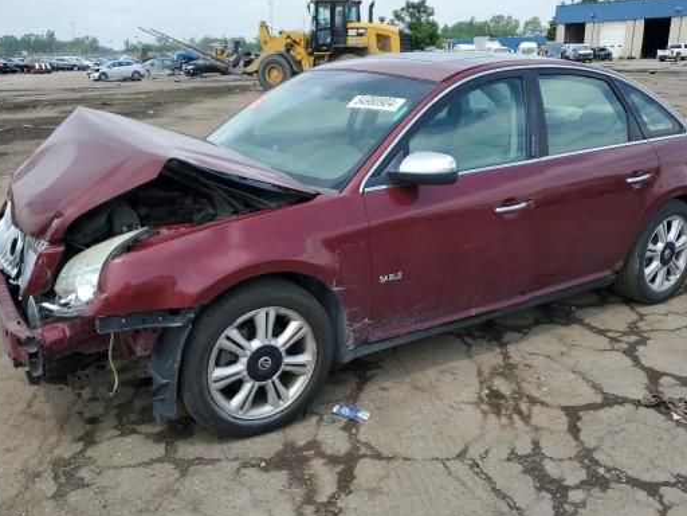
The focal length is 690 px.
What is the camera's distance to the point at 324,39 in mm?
25450

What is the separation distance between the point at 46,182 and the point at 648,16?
3095 inches

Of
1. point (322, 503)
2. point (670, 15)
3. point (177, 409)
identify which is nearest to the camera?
point (322, 503)

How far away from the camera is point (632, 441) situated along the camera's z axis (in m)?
3.13

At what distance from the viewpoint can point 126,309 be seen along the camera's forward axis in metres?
2.69

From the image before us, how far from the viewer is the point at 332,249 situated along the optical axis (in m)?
3.10

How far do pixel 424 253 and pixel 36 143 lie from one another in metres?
11.0

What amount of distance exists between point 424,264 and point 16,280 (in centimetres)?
192

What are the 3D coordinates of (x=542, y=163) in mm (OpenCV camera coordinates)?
(1100, -521, 3790)

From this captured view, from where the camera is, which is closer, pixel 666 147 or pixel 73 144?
pixel 73 144

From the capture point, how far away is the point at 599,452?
3.05m

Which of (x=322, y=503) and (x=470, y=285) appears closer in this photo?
(x=322, y=503)

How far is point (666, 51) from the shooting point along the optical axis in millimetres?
58856

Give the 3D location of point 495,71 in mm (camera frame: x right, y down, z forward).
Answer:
(827, -1008, 3742)

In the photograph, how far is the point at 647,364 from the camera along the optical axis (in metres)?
3.86

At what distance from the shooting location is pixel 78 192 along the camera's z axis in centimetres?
298

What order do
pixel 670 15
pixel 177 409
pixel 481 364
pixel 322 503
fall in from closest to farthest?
1. pixel 322 503
2. pixel 177 409
3. pixel 481 364
4. pixel 670 15

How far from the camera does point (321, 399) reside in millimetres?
3492

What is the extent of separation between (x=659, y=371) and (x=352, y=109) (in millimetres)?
2222

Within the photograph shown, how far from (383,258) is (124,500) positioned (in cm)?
153

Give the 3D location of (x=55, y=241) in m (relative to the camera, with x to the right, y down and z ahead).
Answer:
(-1.22, -0.07, 2.92)

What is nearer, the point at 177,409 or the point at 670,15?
the point at 177,409

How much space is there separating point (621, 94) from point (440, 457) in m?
2.70
